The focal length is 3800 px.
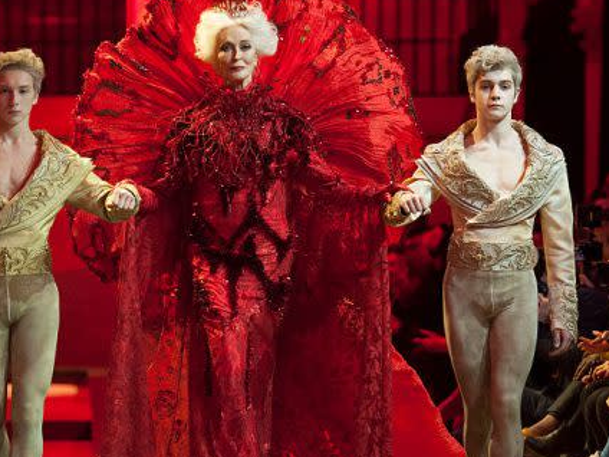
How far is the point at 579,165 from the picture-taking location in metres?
28.7

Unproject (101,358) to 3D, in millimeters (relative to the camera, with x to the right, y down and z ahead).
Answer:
(-1778, 1137, 33230)

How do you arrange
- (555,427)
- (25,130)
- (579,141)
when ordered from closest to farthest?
(25,130) → (555,427) → (579,141)

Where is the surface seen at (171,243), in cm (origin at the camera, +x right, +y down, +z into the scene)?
(-50, 6, 1417)

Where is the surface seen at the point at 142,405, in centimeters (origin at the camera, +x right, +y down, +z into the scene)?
(-59, 65, 1392)

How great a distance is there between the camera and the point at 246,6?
13864 mm

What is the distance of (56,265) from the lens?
3254cm

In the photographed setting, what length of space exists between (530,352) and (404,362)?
1.78 meters

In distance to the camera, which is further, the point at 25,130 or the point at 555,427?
the point at 555,427

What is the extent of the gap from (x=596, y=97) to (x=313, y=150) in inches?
600

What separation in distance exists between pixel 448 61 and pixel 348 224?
23.6 metres

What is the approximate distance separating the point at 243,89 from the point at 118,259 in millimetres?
942

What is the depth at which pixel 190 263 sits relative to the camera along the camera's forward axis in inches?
545

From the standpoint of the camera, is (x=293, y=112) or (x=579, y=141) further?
(x=579, y=141)

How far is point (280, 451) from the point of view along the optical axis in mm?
14386

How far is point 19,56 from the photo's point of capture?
12.7 meters

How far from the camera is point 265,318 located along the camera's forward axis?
1377 cm

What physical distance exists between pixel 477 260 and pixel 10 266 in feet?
5.91

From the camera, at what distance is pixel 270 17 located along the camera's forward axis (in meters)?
14.4

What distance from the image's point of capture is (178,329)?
560 inches

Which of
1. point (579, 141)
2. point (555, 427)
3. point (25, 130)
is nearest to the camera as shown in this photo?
point (25, 130)

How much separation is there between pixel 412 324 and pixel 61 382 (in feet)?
40.7

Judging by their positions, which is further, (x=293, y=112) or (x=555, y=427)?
(x=555, y=427)
